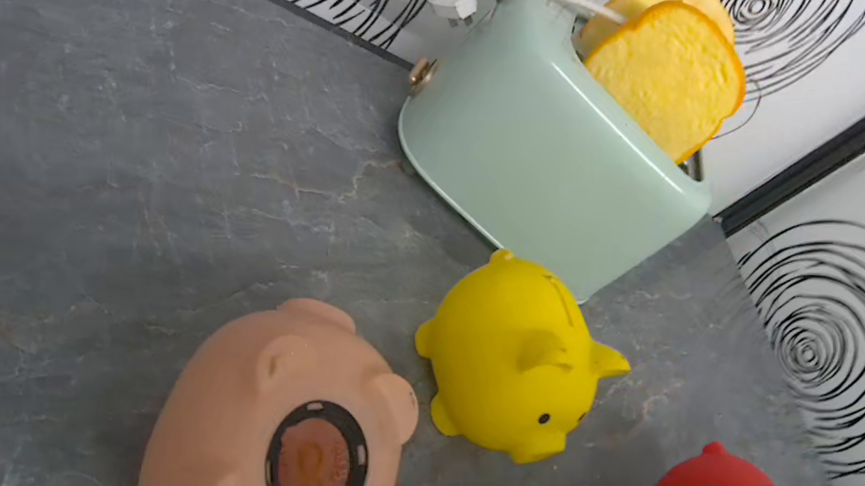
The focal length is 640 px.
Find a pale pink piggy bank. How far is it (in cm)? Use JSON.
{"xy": [288, 419], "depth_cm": 24.9}
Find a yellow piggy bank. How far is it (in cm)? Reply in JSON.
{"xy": [509, 348], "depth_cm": 37.4}
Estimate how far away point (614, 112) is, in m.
0.455
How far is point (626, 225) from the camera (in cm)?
49.5
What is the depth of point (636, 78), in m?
0.465
